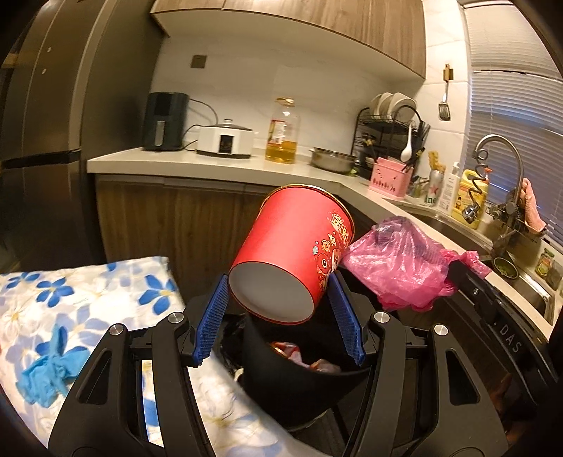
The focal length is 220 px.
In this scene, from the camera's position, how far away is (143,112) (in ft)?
3.022

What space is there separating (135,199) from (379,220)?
2.647 ft

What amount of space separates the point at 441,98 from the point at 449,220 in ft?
2.261

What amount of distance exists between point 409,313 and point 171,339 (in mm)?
500

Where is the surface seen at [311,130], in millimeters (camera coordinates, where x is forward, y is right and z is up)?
(1220, 196, 569)

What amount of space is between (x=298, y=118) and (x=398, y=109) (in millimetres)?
535

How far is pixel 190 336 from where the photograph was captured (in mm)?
68

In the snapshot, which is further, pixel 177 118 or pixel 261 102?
pixel 261 102

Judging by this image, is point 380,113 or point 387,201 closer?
point 387,201

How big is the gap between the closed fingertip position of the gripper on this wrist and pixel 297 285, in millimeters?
33

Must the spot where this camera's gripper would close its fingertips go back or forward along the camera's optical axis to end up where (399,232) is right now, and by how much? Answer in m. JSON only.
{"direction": "forward", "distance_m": 0.031}

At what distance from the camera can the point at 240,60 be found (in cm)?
96.9

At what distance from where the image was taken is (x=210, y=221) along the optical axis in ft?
2.461

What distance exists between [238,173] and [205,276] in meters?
0.445

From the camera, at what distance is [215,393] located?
0.624 feet

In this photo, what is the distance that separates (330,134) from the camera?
4.098 feet

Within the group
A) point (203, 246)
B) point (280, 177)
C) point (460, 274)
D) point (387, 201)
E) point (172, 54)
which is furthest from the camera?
point (172, 54)

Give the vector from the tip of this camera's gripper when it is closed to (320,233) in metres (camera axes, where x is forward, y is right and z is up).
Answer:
(-0.009, 0.023, 0.029)

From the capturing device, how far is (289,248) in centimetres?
10.7

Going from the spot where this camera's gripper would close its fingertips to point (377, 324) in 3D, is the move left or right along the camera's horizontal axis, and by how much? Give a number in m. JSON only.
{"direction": "right", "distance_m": 0.038}

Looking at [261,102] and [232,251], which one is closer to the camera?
[232,251]

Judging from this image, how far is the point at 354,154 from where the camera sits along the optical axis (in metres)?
1.303

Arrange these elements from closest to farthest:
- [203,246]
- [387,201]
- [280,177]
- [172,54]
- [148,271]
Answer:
[148,271]
[387,201]
[280,177]
[203,246]
[172,54]

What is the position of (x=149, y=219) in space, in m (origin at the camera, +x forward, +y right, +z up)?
(0.698, -0.488, 0.016)

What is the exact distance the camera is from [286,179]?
2.383 ft

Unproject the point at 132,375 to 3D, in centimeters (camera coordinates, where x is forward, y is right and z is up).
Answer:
(4.9, -5.4, -5.5)

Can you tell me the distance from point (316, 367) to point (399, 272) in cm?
31.2
